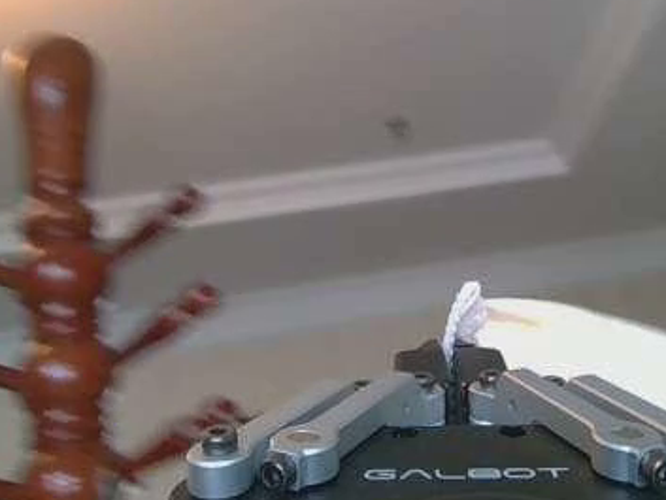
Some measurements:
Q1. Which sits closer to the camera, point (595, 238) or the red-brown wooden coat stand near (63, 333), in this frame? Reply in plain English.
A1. Of point (595, 238) and the red-brown wooden coat stand near (63, 333), nearest the camera position is the red-brown wooden coat stand near (63, 333).

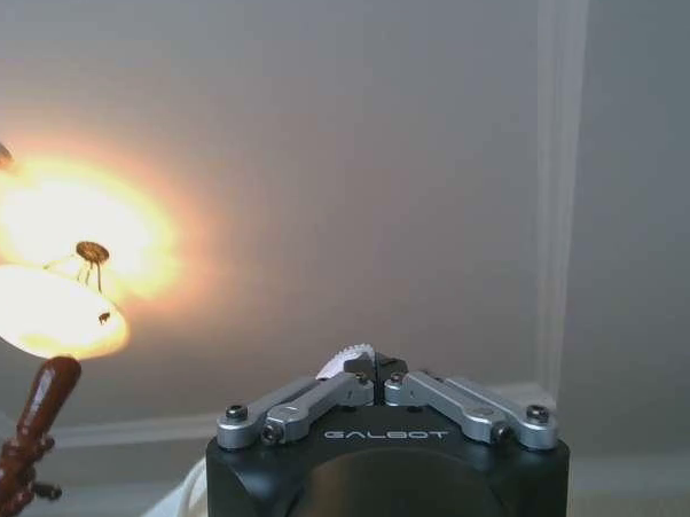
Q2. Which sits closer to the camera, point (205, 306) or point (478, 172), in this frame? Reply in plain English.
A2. Of point (205, 306) and point (478, 172), nearest the camera position is point (478, 172).

